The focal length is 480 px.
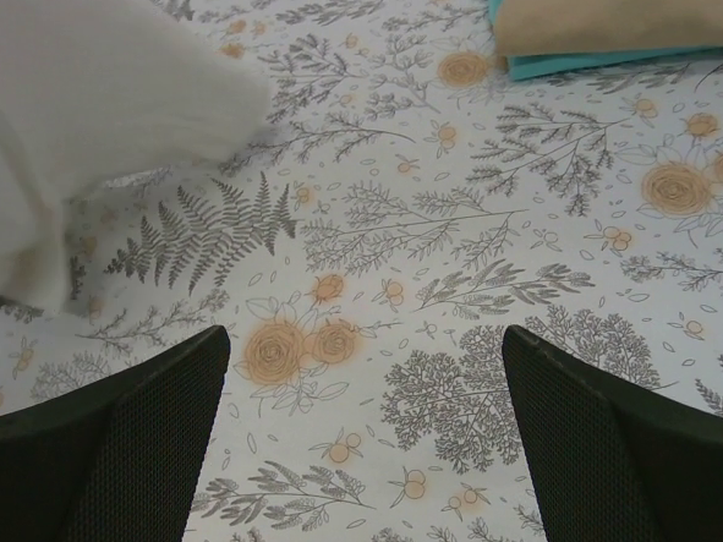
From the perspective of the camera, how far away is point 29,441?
6.4 cm

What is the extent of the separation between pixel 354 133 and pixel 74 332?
0.850 ft

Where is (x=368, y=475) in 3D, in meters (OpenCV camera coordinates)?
(0.004, 0.116, 0.270)

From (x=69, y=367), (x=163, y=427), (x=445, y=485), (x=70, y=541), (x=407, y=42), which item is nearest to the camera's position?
(x=70, y=541)

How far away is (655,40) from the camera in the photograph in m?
0.318

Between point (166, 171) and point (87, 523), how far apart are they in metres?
0.372

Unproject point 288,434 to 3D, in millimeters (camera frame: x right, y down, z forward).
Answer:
(-44, 99, 290)

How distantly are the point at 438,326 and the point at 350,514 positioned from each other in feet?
0.391

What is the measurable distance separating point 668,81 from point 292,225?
0.947 ft

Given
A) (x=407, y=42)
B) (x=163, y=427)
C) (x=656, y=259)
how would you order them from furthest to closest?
(x=407, y=42) > (x=656, y=259) > (x=163, y=427)

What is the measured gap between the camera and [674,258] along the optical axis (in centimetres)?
28.4

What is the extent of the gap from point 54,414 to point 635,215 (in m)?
0.320

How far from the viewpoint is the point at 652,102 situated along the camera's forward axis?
333mm

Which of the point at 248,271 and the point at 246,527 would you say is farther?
the point at 248,271

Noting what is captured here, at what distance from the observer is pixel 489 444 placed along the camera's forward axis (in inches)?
10.34

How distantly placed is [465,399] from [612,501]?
19.9cm

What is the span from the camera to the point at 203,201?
383 millimetres

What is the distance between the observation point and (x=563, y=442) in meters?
0.102

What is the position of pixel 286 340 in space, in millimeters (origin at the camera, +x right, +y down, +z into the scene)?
(-49, 46, 316)

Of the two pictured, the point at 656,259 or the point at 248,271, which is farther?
the point at 248,271

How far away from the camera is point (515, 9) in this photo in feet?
1.084

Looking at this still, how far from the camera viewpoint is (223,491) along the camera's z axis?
28.3 centimetres

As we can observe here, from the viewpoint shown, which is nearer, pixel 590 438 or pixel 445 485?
pixel 590 438
